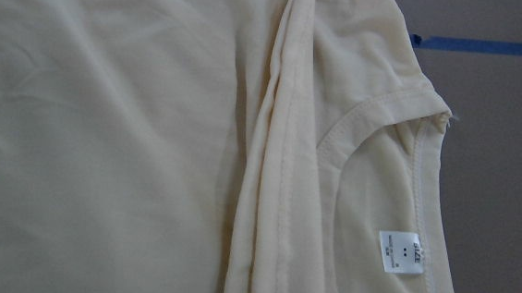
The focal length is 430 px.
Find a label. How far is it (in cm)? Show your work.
Pixel: (399, 247)
Endpoints: (401, 232), (401, 273)
Size in the image = 273 - 232 = 41 px
Real size ~ 2.0 cm
Depth = focal length * real size / size in the image = 430 * 2.0 / 41 = 21.0 cm
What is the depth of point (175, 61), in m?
0.237
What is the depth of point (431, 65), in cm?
27.4
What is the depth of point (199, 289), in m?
0.195
